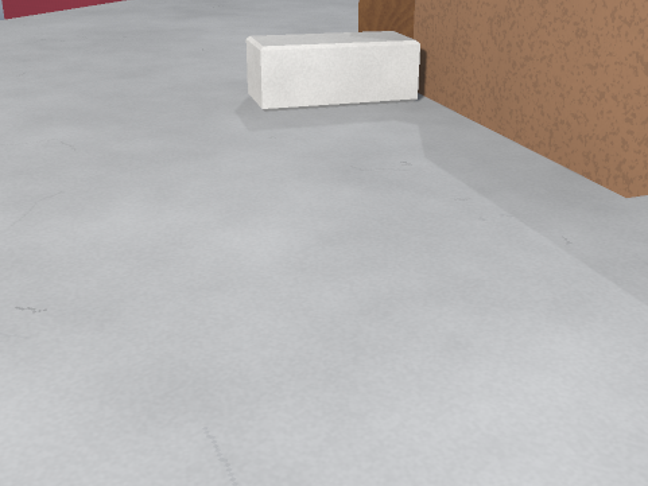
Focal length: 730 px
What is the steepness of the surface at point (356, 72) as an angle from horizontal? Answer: 90°
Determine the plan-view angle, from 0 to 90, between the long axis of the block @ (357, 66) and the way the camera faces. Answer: 73°
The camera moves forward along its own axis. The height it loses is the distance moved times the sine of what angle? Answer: 25°
